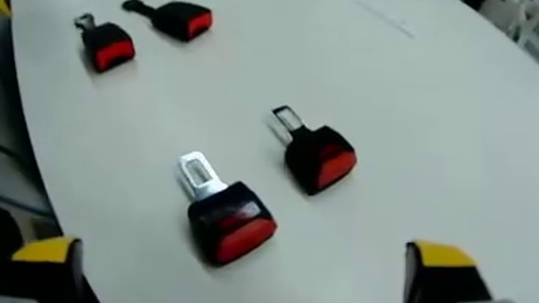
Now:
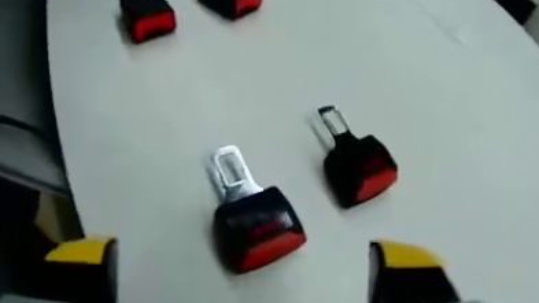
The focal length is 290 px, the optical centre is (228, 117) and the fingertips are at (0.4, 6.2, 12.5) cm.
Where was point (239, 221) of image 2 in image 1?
[211, 217]
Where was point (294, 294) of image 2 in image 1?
[273, 280]
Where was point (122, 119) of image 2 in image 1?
[93, 141]
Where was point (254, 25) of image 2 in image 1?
[207, 43]
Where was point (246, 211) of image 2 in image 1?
[216, 207]
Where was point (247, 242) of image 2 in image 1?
[220, 235]
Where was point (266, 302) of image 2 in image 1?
[247, 290]
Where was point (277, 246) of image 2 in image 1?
[250, 235]
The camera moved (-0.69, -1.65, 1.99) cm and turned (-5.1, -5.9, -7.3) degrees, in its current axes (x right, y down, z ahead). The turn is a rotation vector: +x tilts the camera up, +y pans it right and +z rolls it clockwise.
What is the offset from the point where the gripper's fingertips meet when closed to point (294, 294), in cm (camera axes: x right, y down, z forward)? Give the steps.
In image 1: (273, 280)
Lens distortion: too large to triangulate
Estimated depth: about 16.6 cm
Right of the camera: about 4.4 cm
Down from the camera: about 11.9 cm
Offset = (right, down, depth) - fingertips = (4.4, 11.9, 16.6) - (0.4, 6.2, 12.5) = (4.0, 5.7, 4.1) cm
Is that point where the fingertips would close? no
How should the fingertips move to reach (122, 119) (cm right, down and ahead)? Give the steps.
In image 1: (93, 141)
Lens distortion: large, but it mostly cancels out here
Without the rotation = (93, 141) rotated by (5.1, 5.9, 7.3) degrees = (128, 100)
Shift in y = 100 - 119 = -19 px
Pixels from centre = 100 - 117 = -17 px
Depth = (focal length * move down - pixels from centre * move ahead) / shift = (290 * (-1.65) - (-17) * 1.99) / (-19) = (-478.5 - (-33.83)) / (-19) = -444.67 / (-19) = 23.4 cm
Right of the camera: about -8.9 cm
Down from the camera: about 0.2 cm
Offset = (right, down, depth) - fingertips = (-8.9, 0.2, 23.4) - (0.4, 6.2, 12.5) = (-9.3, -6.0, 10.9) cm
Is that point where the fingertips would close? no
